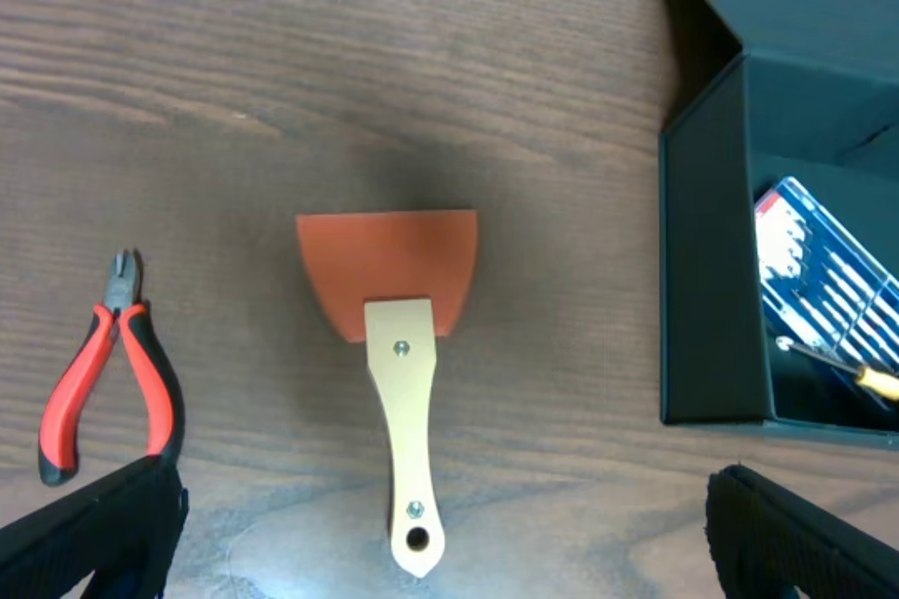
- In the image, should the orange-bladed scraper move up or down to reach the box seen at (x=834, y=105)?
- up
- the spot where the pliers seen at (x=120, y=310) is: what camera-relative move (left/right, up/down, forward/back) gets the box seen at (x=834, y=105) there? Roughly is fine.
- 0.37 m to the left, 0.11 m down and 0.04 m back
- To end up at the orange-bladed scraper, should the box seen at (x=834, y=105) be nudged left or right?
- left
